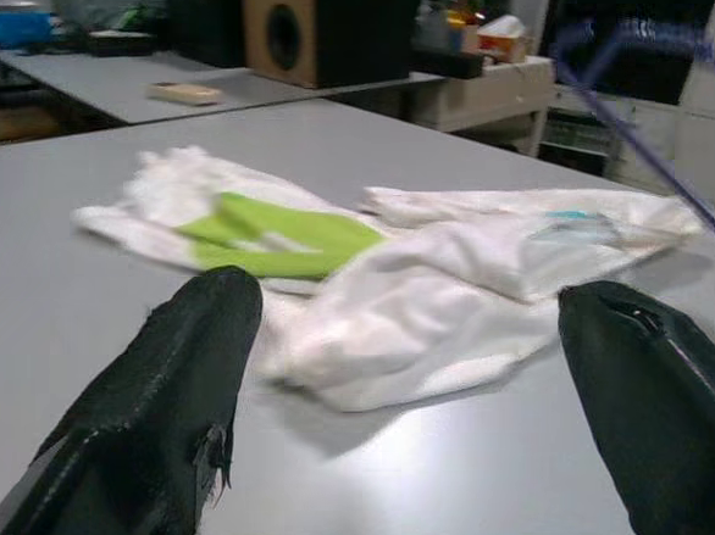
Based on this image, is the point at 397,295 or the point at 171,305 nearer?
the point at 171,305

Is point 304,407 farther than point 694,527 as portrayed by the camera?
Yes

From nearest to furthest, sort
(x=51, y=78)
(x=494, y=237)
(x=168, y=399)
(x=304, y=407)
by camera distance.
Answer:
(x=168, y=399), (x=304, y=407), (x=494, y=237), (x=51, y=78)

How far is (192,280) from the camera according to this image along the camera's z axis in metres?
0.089

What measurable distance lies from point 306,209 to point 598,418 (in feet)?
1.121

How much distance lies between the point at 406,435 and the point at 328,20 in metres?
0.801

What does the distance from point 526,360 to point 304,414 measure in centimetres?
12.9

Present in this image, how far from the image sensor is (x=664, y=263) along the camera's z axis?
39.2 centimetres

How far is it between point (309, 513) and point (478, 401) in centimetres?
9.9

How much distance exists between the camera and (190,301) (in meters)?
0.080

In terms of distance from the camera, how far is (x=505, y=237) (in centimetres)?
30.4

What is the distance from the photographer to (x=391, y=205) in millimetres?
429

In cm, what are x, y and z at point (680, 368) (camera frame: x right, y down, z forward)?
(4.4, 1.4, 6.6)

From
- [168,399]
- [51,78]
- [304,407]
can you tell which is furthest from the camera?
[51,78]

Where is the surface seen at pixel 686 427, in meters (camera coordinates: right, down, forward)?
(0.043, 0.021, 0.064)

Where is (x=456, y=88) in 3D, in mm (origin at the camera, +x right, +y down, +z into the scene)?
(231, -417, 1139)

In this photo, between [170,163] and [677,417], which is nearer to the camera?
[677,417]

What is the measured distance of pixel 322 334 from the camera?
243 mm

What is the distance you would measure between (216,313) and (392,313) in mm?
179

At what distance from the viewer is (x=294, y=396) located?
243 mm

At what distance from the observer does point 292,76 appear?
2.957 feet

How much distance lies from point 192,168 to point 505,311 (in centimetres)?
34.2

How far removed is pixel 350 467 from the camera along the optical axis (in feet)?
0.698
